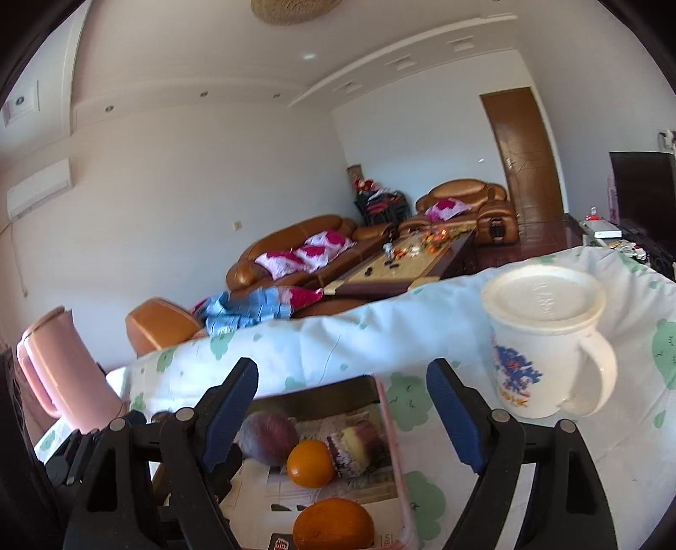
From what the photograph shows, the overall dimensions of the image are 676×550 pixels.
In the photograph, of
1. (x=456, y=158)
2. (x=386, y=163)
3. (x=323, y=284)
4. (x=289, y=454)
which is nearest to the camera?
(x=289, y=454)

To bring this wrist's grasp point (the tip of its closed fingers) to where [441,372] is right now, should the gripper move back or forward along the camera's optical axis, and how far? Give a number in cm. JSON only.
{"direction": "back", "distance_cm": 3.1}

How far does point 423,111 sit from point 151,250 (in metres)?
4.21

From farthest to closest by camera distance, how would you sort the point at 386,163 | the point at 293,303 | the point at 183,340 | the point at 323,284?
the point at 386,163 → the point at 323,284 → the point at 293,303 → the point at 183,340

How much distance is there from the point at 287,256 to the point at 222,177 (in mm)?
1317

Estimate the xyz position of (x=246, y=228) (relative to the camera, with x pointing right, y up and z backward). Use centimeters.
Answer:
(-111.4, 75.0, -287.7)

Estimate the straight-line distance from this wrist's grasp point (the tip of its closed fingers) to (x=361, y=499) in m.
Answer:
0.11

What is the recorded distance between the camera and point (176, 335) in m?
1.09

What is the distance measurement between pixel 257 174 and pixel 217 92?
1.28 meters

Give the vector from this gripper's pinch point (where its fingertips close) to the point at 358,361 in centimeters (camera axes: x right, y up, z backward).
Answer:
(1.7, -3.6, -13.4)

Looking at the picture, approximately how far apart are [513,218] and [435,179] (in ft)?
5.34

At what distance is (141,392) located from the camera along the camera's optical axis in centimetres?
33.4

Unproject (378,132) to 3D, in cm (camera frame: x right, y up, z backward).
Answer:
(64.7, 271.8, -382.2)

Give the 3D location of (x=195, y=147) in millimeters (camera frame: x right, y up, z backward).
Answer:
(-1684, 1670, -2316)

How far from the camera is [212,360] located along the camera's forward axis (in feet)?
1.07

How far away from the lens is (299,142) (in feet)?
11.60

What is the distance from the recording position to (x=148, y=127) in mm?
1826

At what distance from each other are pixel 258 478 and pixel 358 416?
110 mm

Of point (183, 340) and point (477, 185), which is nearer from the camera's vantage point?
point (183, 340)

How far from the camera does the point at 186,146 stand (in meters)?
2.23

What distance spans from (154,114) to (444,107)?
13.172ft

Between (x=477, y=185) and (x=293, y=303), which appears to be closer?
(x=293, y=303)

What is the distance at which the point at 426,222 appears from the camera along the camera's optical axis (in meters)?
3.12

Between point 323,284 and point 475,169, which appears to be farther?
point 475,169

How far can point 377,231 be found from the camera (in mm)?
3414

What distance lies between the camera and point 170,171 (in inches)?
83.47

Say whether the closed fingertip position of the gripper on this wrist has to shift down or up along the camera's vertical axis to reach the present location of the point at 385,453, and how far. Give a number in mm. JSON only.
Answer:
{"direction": "down", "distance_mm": 87}
